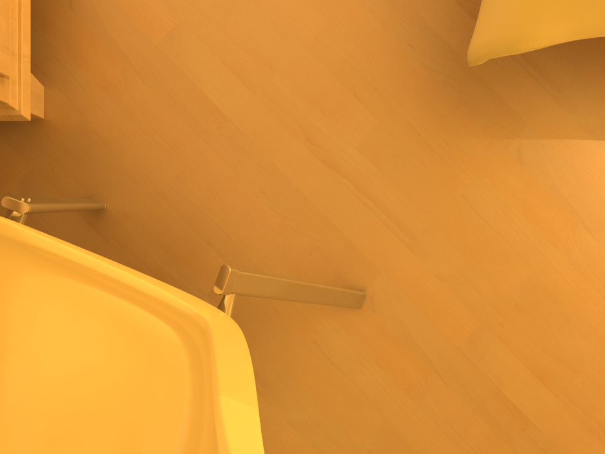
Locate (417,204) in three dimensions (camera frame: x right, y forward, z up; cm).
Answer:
(22, 108, 4)

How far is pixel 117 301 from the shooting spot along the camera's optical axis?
2.15ft

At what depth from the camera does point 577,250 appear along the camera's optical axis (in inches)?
42.3

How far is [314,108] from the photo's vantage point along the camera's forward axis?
3.54ft

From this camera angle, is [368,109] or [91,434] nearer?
[91,434]

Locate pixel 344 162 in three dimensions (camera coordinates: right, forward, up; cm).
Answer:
(8, 108, 12)

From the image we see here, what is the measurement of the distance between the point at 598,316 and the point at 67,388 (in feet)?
3.02

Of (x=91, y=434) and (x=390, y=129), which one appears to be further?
(x=390, y=129)

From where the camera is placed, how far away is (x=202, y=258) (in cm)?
108

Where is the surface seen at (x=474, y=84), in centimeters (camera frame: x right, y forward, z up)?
(32, 108, 27)

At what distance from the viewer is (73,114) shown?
1084 millimetres

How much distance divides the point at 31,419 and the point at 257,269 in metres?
0.50

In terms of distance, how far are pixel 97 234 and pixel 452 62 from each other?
0.74 meters

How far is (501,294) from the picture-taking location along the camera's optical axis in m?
1.07

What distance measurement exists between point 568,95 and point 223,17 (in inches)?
26.0

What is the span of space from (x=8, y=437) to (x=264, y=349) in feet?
1.62

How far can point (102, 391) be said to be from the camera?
0.67m

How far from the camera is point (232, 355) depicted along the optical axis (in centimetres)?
54

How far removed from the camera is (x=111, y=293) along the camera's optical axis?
0.65 meters

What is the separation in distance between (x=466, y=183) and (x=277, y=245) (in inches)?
14.7
